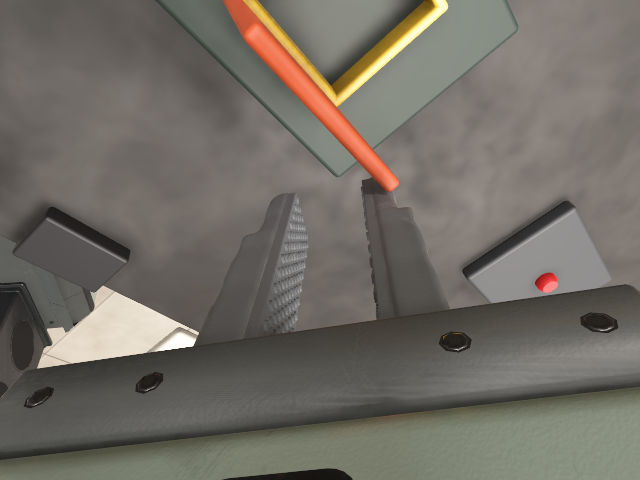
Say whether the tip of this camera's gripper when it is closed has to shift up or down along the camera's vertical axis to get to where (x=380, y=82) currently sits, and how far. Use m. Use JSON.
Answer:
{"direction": "up", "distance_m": 0.068}

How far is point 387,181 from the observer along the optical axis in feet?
0.50

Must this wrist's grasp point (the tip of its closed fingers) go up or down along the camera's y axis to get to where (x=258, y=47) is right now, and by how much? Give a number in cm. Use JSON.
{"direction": "up", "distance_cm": 3.9}

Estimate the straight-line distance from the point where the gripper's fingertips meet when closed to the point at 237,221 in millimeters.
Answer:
102

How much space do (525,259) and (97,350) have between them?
160.0 cm

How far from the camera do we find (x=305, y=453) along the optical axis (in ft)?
0.18

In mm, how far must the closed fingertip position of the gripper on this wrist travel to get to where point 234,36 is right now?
90

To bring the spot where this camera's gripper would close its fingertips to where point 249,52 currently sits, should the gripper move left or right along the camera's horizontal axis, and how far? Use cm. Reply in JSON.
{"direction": "left", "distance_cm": 3.8}

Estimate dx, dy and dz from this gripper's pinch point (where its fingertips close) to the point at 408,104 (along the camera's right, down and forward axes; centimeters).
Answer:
(4.1, -6.0, 4.6)

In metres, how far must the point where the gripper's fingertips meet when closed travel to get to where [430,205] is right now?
0.13

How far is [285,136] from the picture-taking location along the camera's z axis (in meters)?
0.24

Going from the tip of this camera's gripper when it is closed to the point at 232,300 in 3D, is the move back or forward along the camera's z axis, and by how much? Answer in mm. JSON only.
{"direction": "back", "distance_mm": 73}

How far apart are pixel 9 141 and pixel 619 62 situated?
33.0cm

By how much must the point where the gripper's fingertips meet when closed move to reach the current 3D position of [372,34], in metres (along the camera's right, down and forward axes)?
(0.019, -0.085, 0.020)

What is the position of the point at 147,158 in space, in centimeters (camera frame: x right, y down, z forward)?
(-9.2, -4.3, 23.3)

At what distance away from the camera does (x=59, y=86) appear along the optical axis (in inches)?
7.99

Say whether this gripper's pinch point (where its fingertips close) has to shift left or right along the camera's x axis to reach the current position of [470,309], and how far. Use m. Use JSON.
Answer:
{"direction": "right", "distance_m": 0.019}

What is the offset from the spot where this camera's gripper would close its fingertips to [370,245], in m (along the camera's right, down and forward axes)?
(0.009, 0.013, -0.060)

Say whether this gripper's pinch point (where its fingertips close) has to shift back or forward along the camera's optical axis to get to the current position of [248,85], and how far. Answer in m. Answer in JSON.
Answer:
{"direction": "forward", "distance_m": 0.024}

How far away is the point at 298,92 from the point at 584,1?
0.626ft
